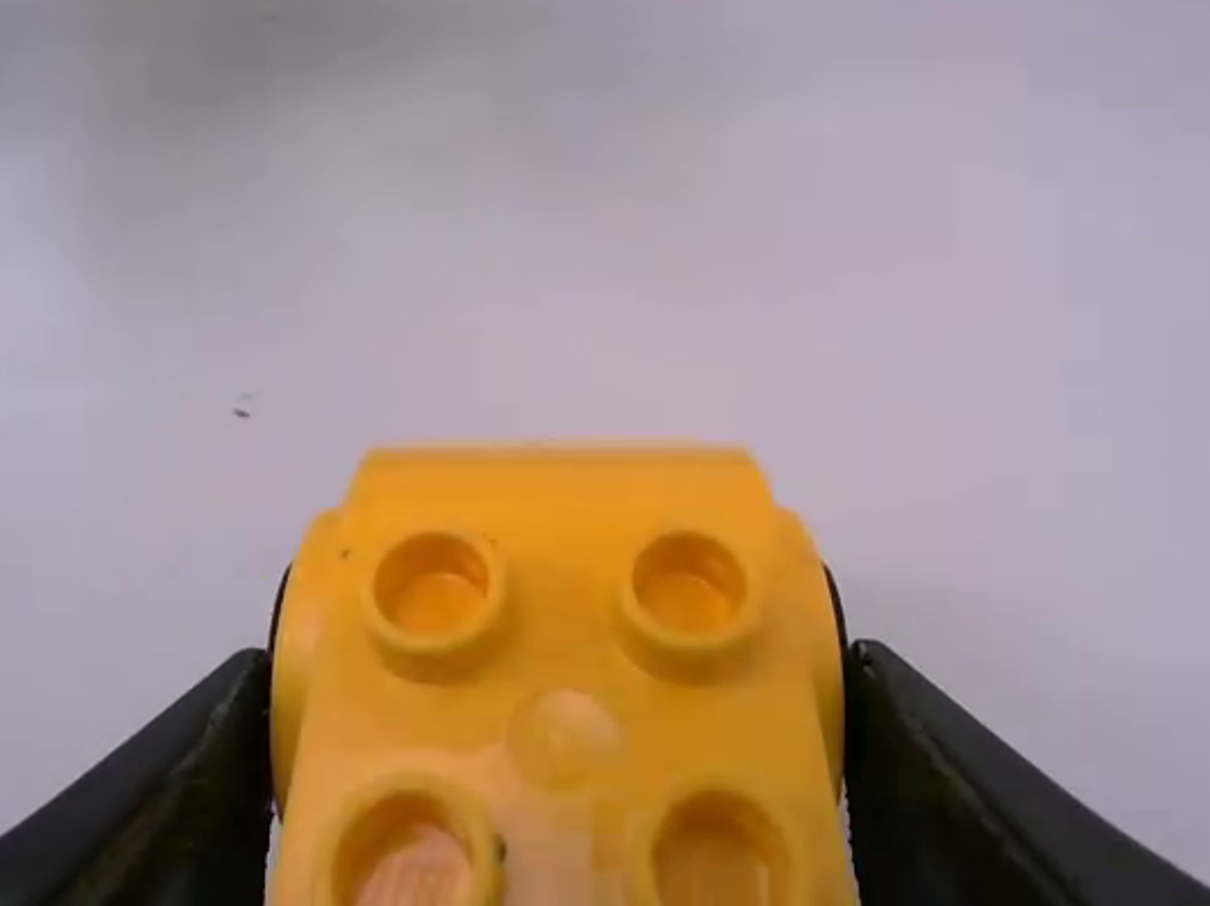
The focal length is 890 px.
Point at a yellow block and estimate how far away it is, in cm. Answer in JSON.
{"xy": [558, 662], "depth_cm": 7.4}
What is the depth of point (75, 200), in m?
0.226
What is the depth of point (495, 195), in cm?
21.1
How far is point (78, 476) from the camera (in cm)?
16.3
